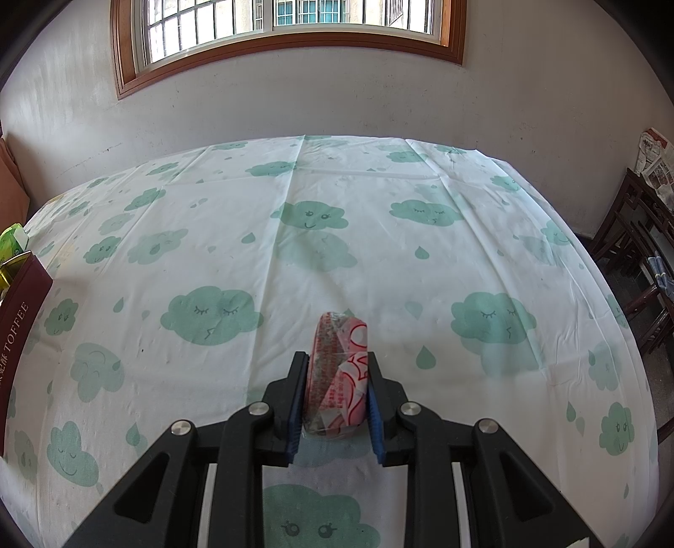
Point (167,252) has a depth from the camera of 19.0 centimeters.
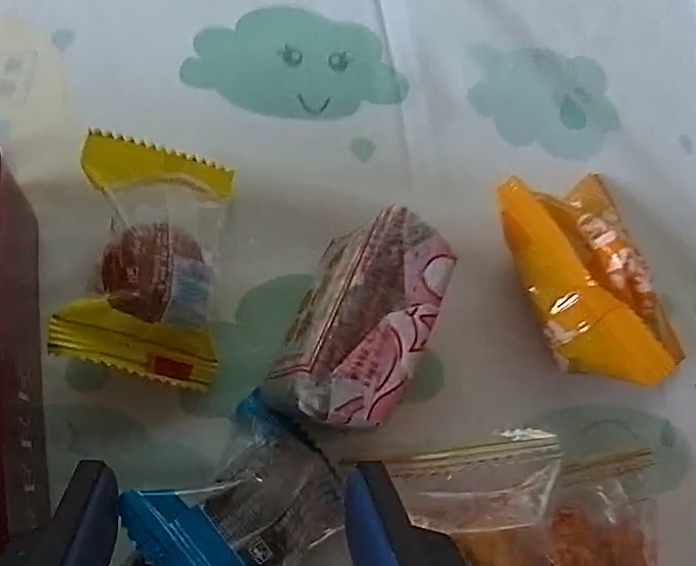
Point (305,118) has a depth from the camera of 18.3 centimeters.
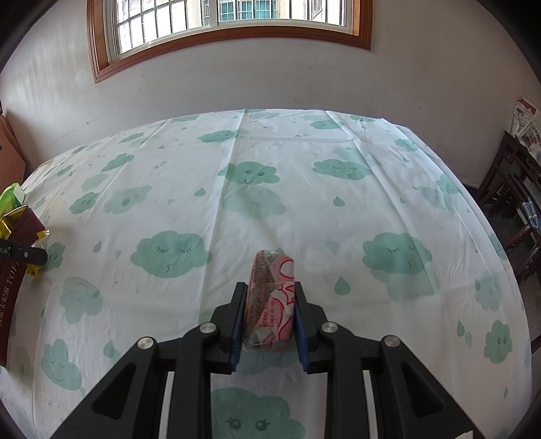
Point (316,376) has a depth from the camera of 9.5 centimeters.
